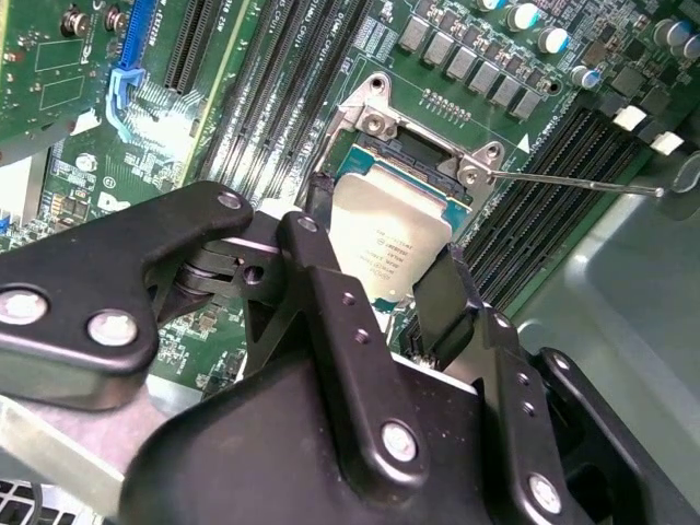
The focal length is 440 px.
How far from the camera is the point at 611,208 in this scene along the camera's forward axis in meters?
0.197

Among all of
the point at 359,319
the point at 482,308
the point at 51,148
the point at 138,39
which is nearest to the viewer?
the point at 359,319

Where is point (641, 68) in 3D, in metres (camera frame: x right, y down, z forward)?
(0.114, -0.074, 0.166)

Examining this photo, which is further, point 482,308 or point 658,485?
point 482,308

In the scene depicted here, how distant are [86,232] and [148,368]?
2.9 centimetres

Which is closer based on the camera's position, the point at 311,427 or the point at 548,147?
the point at 311,427

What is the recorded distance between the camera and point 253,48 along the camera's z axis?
15.8 centimetres

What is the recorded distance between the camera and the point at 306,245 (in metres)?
0.104

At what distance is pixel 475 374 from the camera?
0.337ft

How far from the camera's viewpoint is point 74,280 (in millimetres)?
65

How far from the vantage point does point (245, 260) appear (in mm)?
105

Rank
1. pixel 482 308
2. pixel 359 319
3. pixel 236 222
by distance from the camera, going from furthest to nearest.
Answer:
1. pixel 482 308
2. pixel 236 222
3. pixel 359 319

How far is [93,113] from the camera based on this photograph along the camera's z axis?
0.557 ft

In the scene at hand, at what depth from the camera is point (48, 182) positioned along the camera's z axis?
183 millimetres

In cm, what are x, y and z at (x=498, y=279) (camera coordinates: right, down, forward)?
(7.3, 1.0, 21.1)

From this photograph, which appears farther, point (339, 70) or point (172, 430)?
point (339, 70)

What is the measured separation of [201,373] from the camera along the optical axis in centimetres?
24.1

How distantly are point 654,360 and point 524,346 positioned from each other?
0.065m

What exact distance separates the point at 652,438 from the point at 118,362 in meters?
0.163

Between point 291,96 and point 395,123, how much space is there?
0.042 metres

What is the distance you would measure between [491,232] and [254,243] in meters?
0.127

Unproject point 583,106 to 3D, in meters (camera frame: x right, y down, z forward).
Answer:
(0.091, -0.059, 0.166)

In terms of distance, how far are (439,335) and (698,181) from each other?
0.124m
